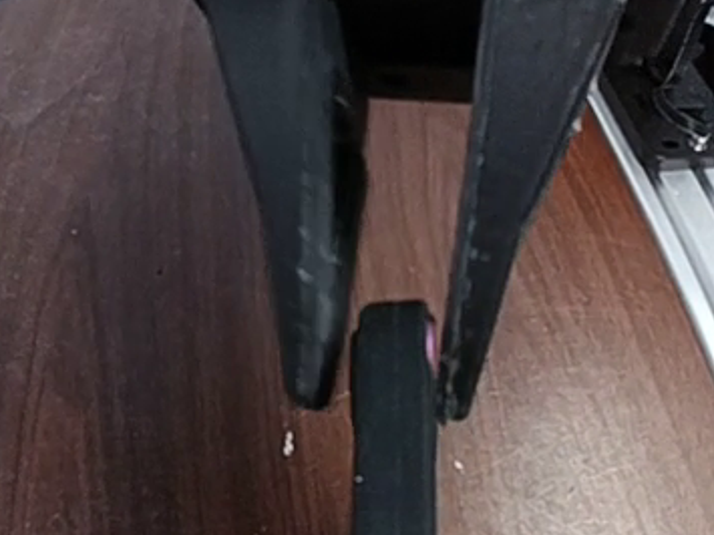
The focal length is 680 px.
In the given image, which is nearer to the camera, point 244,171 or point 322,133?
point 322,133

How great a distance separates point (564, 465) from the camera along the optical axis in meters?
0.243

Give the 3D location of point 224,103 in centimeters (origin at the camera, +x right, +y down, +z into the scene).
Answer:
(-7.3, -9.0, 36.0)

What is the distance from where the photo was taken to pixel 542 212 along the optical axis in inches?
12.41

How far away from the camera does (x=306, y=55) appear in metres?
0.105

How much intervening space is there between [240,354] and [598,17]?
8.23 inches

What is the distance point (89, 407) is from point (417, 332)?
0.200 metres

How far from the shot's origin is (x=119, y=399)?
25.9 centimetres

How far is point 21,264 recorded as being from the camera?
11.71 inches

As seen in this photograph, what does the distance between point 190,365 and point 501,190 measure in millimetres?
197

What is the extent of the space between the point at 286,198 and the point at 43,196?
10.36 inches

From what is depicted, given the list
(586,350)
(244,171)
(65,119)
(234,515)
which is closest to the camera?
(234,515)

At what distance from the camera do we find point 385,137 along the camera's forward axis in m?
0.344

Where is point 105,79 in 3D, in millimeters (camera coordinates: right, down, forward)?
(-151, -112, 376)

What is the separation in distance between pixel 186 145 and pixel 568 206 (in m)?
0.196

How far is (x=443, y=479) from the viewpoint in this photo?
0.790 ft

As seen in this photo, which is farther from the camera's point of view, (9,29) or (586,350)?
(9,29)

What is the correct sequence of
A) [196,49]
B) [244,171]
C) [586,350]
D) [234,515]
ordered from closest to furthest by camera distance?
[234,515] → [586,350] → [244,171] → [196,49]

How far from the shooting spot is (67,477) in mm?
239

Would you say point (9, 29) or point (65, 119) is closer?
point (65, 119)

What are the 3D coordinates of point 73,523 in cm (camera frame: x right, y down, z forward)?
(-10.7, 9.6, 22.8)

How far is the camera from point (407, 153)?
0.337 m

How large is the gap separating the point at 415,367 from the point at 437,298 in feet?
0.624
